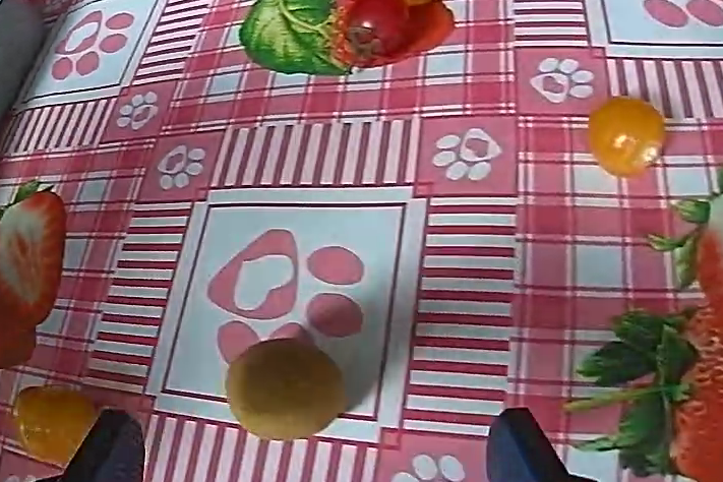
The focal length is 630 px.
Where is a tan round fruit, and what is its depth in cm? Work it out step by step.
Position in the image: (284, 387)
Opposite edges: (227, 402), (343, 376)
Span in pixels = sqrt((343 - 227)**2 + (402 - 376)**2) = 119 px
Actual span ~ 2.8 cm
Distance = focal length * actual span / span in pixels = 630 * 2.8 / 119 = 14.8 cm
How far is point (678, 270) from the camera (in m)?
0.140
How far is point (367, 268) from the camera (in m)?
0.172
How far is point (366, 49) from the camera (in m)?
0.194
